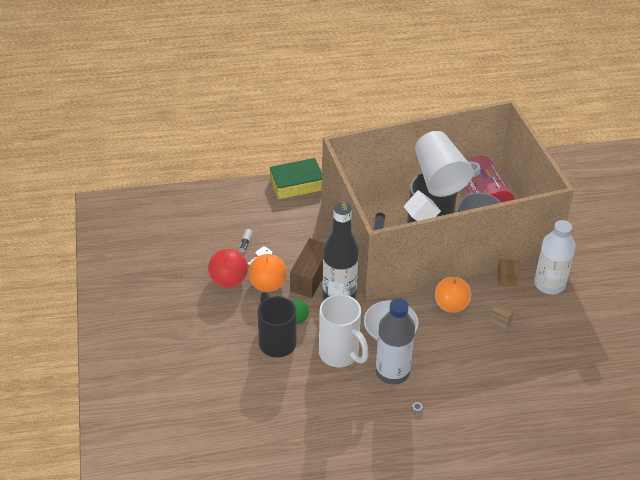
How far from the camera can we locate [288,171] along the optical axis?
2.252 m

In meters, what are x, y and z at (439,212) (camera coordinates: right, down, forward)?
(0.212, -0.049, 2.060)

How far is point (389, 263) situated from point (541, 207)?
286 millimetres

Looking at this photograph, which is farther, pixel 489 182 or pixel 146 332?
pixel 489 182

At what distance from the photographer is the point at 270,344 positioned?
6.422ft

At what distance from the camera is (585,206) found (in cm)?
224.7

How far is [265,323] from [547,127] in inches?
67.90

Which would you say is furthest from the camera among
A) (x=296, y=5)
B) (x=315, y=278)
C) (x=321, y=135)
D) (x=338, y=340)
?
(x=296, y=5)

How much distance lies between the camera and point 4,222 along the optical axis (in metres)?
3.099

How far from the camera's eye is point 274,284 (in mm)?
2047

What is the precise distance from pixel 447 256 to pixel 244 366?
409 mm

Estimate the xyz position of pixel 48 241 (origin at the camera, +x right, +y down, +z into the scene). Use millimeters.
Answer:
(-715, 4, 3053)

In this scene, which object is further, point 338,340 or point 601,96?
point 601,96

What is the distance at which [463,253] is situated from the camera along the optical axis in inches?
81.15

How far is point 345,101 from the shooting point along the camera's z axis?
3.469 meters

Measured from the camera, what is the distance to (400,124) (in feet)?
7.042

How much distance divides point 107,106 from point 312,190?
1365 mm

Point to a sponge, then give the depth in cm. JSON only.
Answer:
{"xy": [296, 178], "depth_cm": 223.9}
